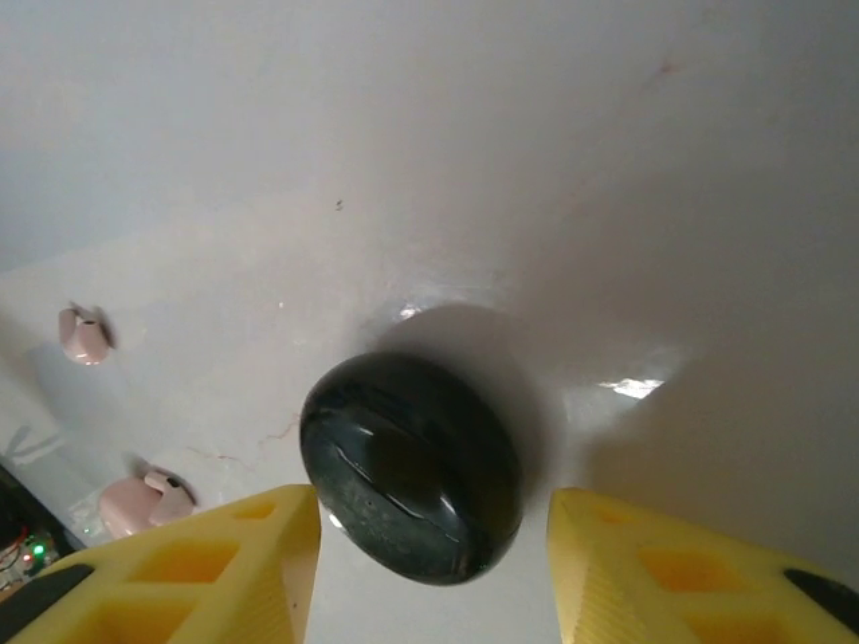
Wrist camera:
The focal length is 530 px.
(1) How far is the black case located at x=411, y=464 from the tool's pointing line, up or down, in the wrist camera image? In centimeters, please.
Solution: 1.0 cm up.
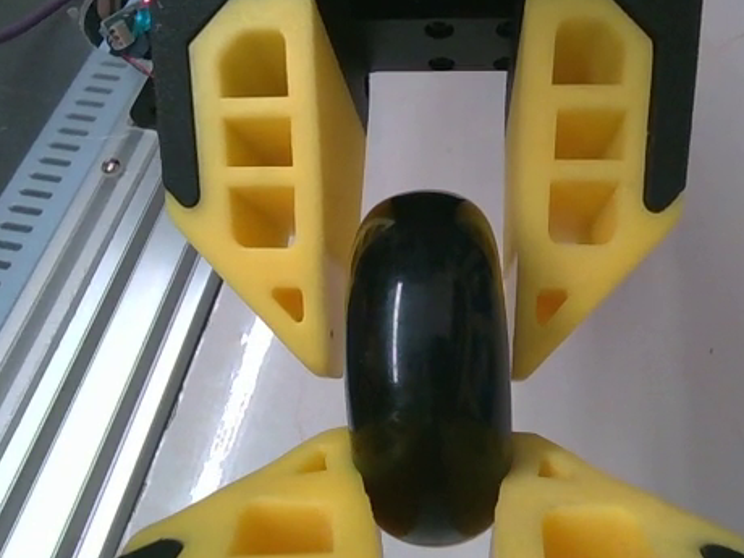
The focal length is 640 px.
(2) How far is the black case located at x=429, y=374 from the tool's pointing line, up or down, in the wrist camera image? In centimeters, please.
Solution: 2.6 cm up.
